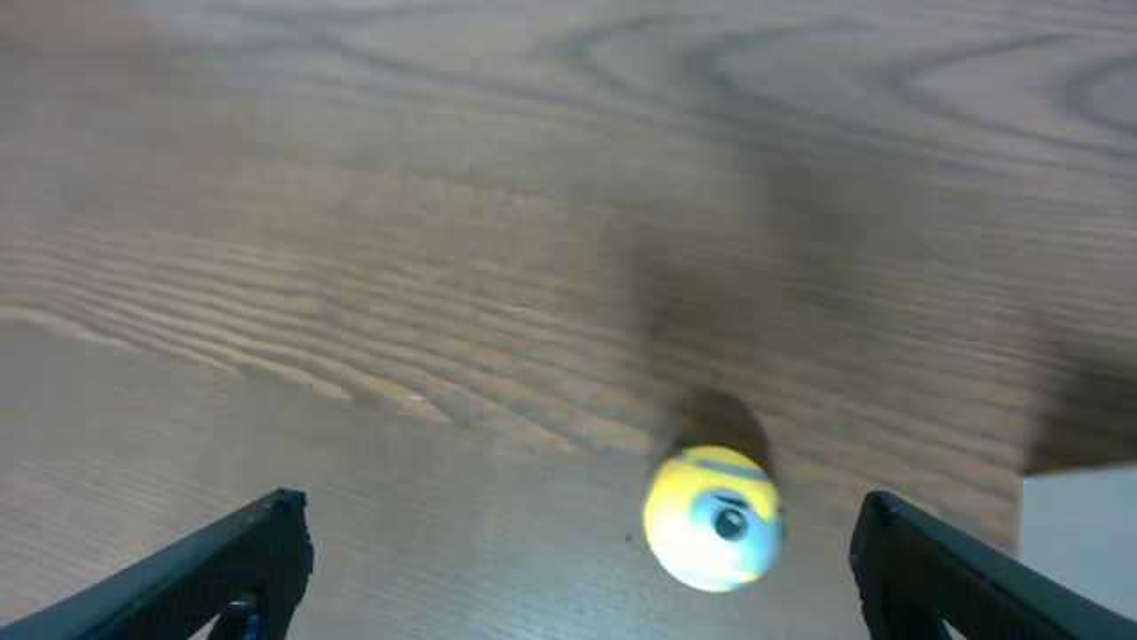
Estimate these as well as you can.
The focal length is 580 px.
distance from camera to the yellow ball: 22.3cm
the yellow ball width across: 5.5cm
